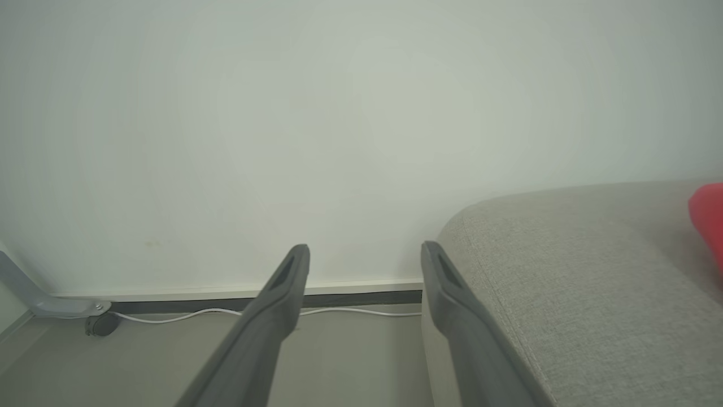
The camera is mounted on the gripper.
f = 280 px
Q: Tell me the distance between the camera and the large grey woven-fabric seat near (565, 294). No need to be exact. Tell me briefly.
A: About 20 centimetres.
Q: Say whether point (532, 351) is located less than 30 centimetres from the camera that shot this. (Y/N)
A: Y.
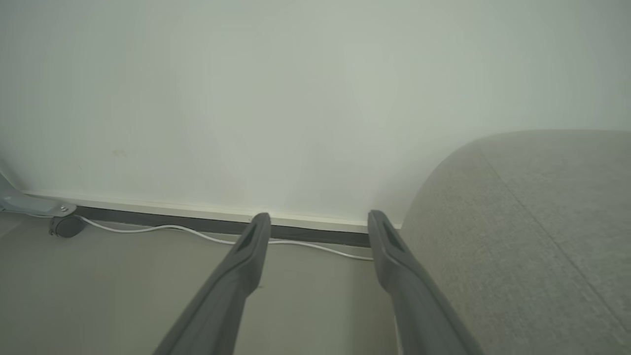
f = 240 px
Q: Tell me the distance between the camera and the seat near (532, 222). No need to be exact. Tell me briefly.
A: About 14 centimetres.
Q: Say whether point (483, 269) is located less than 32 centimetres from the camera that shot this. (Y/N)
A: Y.
